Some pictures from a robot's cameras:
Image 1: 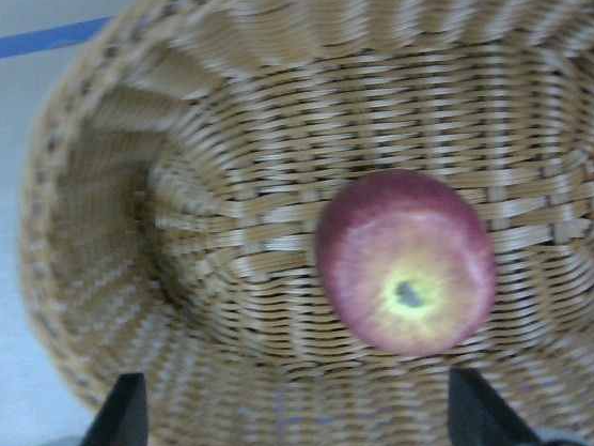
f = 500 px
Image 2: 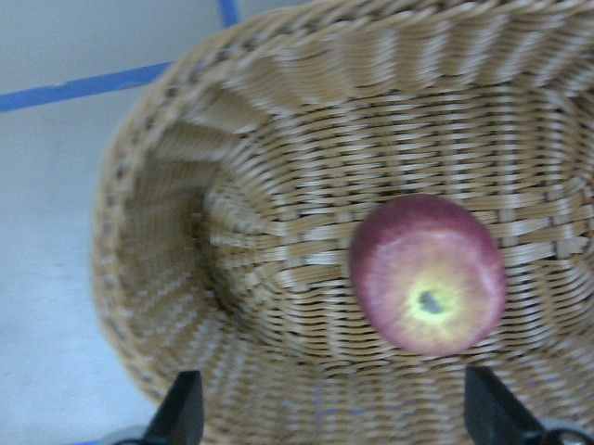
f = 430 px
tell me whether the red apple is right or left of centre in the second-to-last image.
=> Right.
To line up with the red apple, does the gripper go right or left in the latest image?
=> Right.
